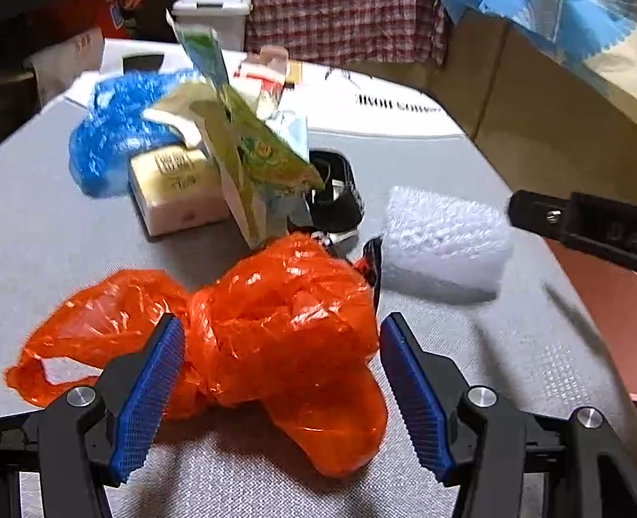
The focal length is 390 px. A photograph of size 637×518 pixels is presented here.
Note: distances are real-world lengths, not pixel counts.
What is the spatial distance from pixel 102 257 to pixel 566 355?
0.277m

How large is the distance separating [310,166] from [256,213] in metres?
0.038

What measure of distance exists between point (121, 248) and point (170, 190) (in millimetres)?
45

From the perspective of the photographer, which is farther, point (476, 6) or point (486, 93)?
point (486, 93)

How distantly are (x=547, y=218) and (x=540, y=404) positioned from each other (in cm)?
10.1

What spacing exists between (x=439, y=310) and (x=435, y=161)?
173mm

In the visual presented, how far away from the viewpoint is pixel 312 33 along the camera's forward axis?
1040 millimetres

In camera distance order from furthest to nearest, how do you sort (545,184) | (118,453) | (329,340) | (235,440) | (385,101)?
(545,184), (385,101), (235,440), (329,340), (118,453)

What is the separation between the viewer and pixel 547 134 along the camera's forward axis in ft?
2.114

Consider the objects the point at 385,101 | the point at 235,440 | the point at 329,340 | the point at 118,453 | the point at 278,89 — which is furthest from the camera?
the point at 385,101

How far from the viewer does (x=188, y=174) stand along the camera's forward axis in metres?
0.230

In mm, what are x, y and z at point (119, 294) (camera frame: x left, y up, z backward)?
(70, -14, -127)

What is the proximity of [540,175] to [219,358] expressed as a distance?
0.754 m

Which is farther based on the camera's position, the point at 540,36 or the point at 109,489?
the point at 540,36

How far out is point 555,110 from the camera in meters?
0.614

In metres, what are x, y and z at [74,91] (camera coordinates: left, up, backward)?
(0.275, 0.186, -0.354)

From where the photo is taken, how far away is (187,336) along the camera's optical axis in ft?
0.427

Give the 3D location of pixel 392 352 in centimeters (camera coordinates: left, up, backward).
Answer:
(-2.1, -2.6, -10.7)

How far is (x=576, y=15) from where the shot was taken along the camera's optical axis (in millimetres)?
428

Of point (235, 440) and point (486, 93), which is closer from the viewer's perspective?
point (235, 440)

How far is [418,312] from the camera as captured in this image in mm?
216

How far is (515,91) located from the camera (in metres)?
0.736

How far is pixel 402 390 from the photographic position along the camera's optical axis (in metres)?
0.097
